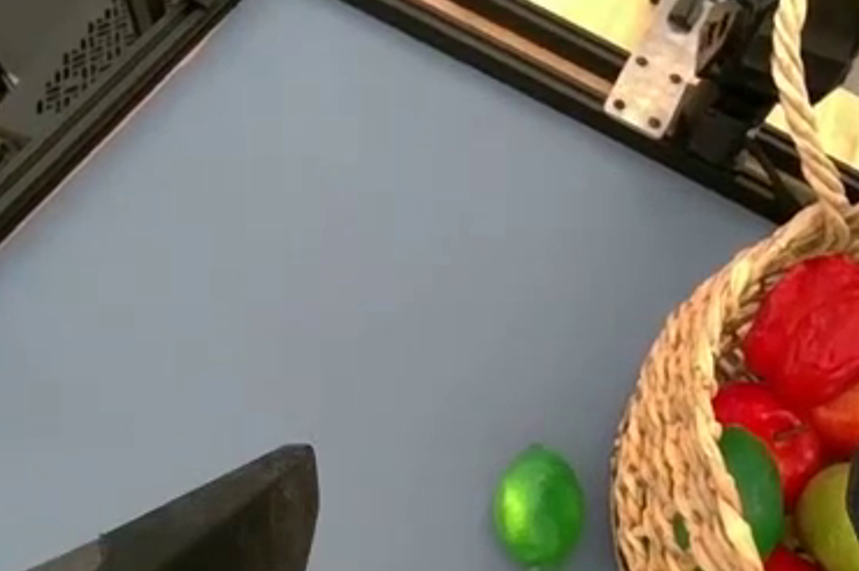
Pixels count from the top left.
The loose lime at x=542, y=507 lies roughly 30.2 cm from the fingertips.
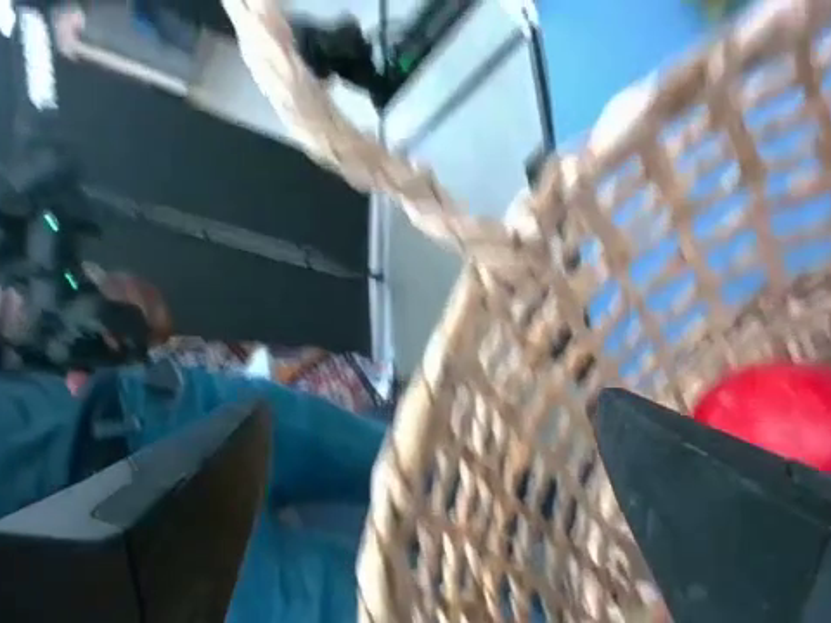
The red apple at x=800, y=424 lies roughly 18.5 cm from the fingertips.
